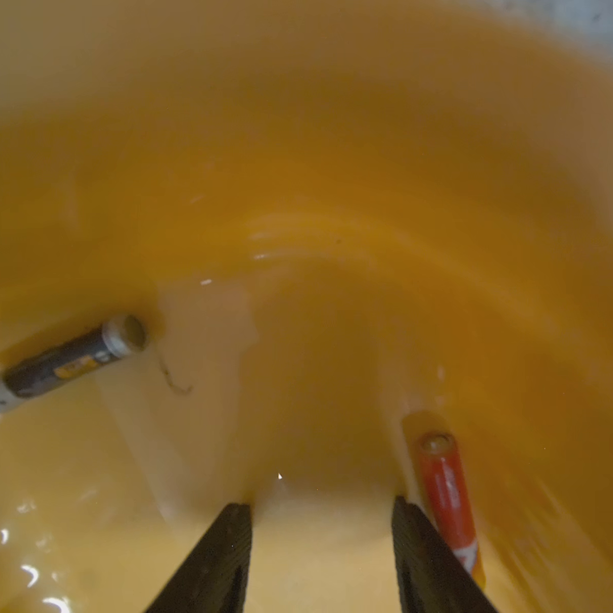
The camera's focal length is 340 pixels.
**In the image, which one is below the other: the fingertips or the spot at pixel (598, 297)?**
The fingertips.

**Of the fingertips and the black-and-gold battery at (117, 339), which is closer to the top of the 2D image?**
The black-and-gold battery at (117, 339).

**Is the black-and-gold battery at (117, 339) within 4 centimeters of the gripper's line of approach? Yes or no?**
No.

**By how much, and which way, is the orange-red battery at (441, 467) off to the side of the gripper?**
2.7 centimeters to the right.

